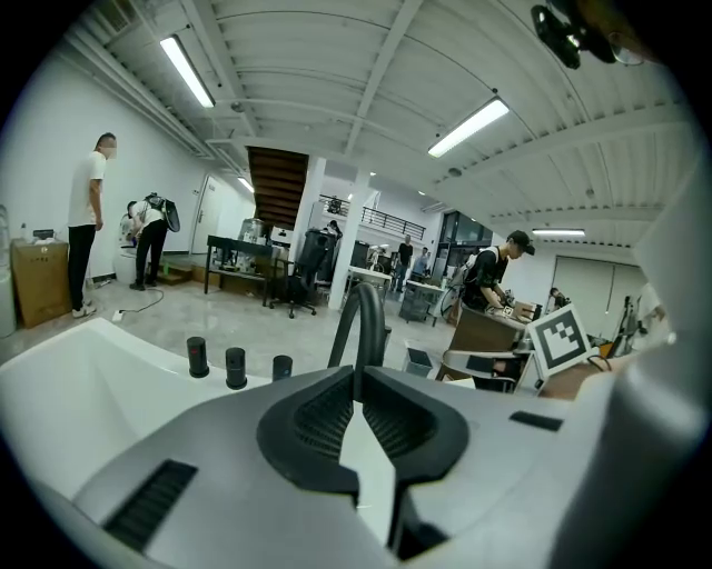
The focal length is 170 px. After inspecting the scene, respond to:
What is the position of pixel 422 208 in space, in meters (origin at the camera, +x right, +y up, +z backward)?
(2.275, 2.571, -5.188)

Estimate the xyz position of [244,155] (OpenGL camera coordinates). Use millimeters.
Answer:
(-2342, 2740, -2648)

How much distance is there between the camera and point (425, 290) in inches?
126.68

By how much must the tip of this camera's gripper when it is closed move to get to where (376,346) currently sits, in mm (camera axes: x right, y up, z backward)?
(11, -2, -34)

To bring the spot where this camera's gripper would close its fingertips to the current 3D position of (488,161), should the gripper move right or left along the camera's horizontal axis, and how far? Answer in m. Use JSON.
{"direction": "right", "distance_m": 1.972}

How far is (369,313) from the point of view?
0.551 ft

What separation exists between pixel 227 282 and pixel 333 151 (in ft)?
9.557

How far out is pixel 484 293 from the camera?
1315 millimetres

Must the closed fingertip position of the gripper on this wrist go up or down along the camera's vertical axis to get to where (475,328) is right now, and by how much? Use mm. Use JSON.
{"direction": "down", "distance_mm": 277}

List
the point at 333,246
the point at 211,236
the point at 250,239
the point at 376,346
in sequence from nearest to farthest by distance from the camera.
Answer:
the point at 376,346 < the point at 211,236 < the point at 250,239 < the point at 333,246

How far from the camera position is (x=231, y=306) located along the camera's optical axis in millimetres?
1984

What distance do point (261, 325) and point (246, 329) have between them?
20.5cm

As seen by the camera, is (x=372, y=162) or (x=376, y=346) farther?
(x=372, y=162)

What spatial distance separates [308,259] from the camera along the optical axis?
7.476ft

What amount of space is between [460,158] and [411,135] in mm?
883

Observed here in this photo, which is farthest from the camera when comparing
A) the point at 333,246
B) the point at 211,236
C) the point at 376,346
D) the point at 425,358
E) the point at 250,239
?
the point at 333,246

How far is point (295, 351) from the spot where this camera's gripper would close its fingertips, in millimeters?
1575

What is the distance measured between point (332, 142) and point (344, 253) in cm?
200.9

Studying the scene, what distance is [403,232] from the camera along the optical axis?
536.6cm

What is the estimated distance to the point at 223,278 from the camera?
2471 mm

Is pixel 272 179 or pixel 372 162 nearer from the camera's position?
pixel 372 162

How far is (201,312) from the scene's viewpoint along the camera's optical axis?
1.549m

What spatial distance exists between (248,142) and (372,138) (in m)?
2.233

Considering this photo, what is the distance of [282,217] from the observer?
4273mm

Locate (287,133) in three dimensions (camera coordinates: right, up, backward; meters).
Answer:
(-1.163, 2.604, -2.211)

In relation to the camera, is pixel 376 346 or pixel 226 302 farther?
pixel 226 302

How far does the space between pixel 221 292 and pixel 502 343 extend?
11.249ft
